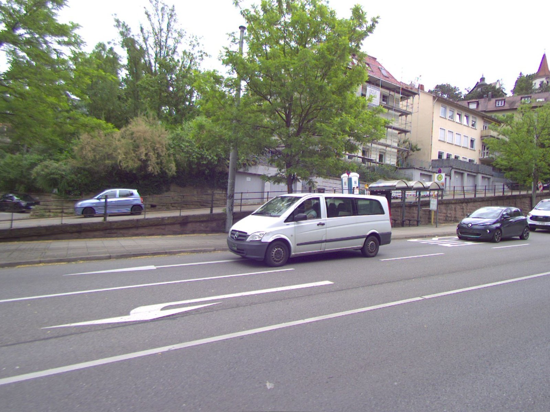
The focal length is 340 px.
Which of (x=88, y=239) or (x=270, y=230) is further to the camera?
(x=88, y=239)

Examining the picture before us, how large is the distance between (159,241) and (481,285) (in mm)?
9432

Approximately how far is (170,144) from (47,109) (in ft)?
36.3

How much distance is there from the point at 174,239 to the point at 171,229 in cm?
248

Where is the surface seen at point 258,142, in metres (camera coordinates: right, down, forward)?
(-0.69, -2.56, 14.31)

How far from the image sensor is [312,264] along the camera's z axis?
28.6ft

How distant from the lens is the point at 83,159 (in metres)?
20.1

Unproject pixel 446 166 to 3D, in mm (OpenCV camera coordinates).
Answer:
(20451, -4483, 40204)

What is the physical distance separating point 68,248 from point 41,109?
5.02 metres

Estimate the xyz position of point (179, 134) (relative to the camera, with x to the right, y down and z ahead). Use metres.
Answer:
(-5.95, -4.28, 21.24)

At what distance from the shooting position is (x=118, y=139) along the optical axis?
65.9 ft

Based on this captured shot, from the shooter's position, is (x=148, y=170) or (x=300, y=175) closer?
(x=300, y=175)

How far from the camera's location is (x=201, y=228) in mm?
15275

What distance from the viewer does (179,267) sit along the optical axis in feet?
26.5

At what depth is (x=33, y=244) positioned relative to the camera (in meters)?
10.5

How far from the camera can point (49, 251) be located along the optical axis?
9372 mm

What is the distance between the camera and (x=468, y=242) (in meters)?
13.7

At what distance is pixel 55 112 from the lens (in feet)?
35.2

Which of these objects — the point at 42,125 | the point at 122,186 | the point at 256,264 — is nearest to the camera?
the point at 256,264

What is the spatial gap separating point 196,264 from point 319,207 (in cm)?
377

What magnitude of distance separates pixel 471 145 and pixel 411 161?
10.7 m

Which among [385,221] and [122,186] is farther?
[122,186]

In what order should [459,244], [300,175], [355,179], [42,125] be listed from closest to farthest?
1. [42,125]
2. [459,244]
3. [300,175]
4. [355,179]
